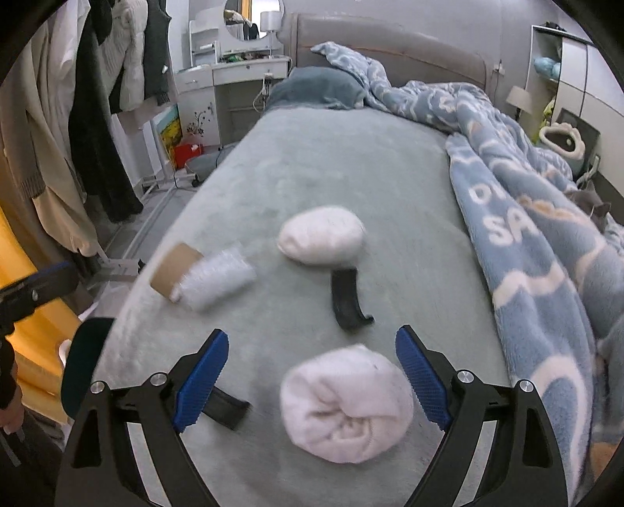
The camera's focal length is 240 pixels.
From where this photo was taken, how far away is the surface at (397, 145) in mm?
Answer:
~467 mm
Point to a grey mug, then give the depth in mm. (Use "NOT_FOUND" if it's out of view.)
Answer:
NOT_FOUND
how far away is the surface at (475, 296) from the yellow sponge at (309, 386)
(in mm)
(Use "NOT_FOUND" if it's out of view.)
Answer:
NOT_FOUND
